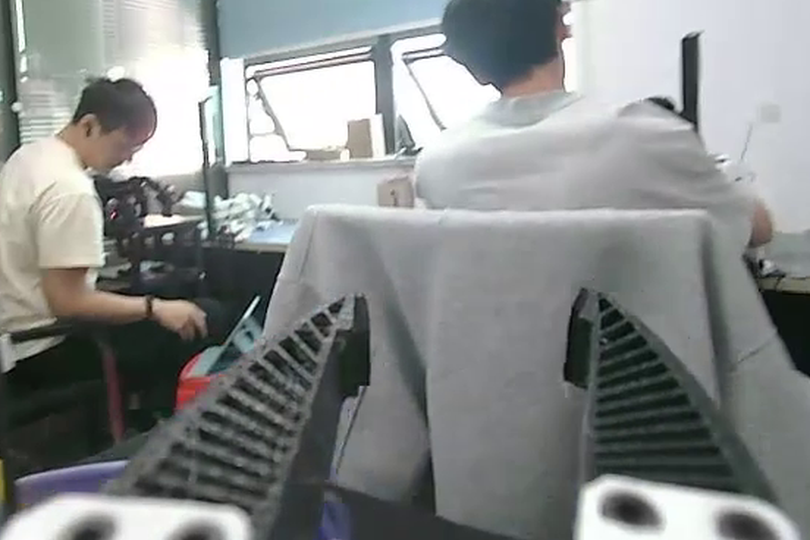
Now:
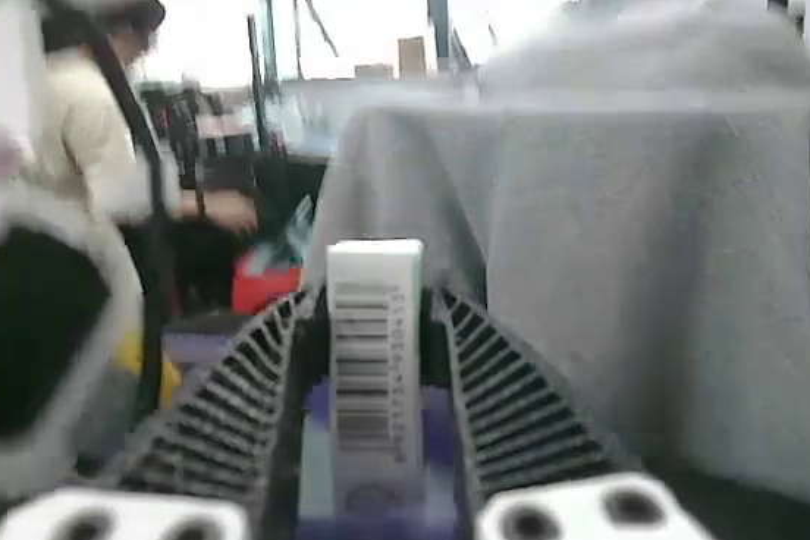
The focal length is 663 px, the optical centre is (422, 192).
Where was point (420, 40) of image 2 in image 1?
[368, 122]
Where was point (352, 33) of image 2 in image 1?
[302, 117]
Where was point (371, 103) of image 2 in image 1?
[317, 211]
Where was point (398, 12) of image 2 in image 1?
[347, 96]
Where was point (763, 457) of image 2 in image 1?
hidden
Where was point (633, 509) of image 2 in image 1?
on the gripper
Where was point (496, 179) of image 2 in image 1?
[433, 283]
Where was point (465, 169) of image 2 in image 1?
[405, 272]
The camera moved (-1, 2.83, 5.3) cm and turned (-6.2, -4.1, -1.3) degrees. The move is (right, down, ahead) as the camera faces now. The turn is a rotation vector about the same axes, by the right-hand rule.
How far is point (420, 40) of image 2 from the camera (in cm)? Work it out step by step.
Same point in image 1: (368, 122)
Lens distortion: small
Corrected for the turn = (368, 122) rotated by (6.2, 4.1, 1.3) degrees = (418, 48)
Parallax in y = 48 - 40 = 8 px, too small to triangulate
Depth ≈ 265.1 cm
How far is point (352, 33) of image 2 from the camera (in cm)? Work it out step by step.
Same point in image 1: (302, 117)
Lens distortion: small
Corrected for the turn = (302, 117) rotated by (6.2, 4.1, 1.3) degrees = (351, 42)
Parallax in y = 42 - 33 = 9 px, too small to triangulate
Depth ≈ 285.1 cm
